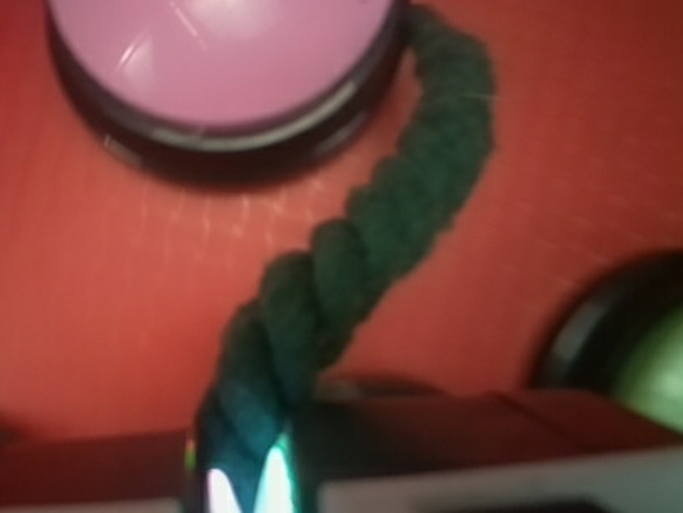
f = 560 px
Comparing how far the point at column 345, row 111 and the point at column 426, row 317 are from the camera, the farther is the point at column 426, row 317.
The point at column 453, row 345 sits fifteen centimetres from the camera.
The picture puts the point at column 216, row 216 at a depth of fourteen centimetres.
